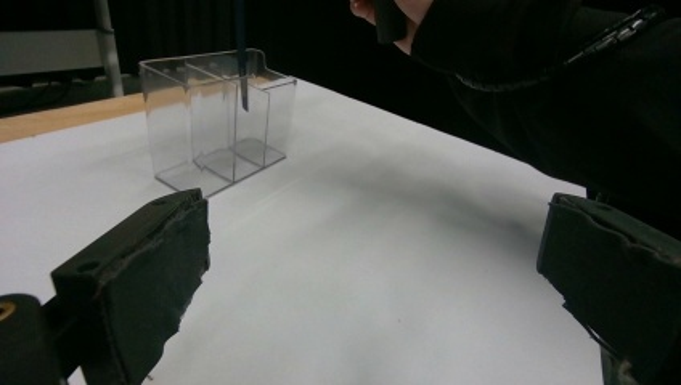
Please report the distance between the lens and point (252, 182). Use inches. Return JSON.
=> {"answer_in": 13.3}
Camera-wise, point (497, 58) or point (529, 190), which is closer? Return JSON.
=> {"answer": "point (497, 58)"}
the camera and point (582, 164) more than 20 inches apart? Return JSON.
=> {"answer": false}
Not the pixel distance, the real one: how far is point (582, 164) from point (566, 50) (inches)? Return JSON.
=> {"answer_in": 3.7}
i need the depth for point (408, 348)
Use inches. Return JSON.
=> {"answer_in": 8.5}
So how far away from us is point (566, 50) in this picture (inches)? Return JSON.
=> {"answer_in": 10.0}
How far away from the viewer does point (497, 223) sit (inches)? Return JSON.
=> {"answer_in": 14.1}
Estimate the distance that separates point (497, 223) and point (497, 58). Use inches. Return JSON.
=> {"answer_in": 6.6}
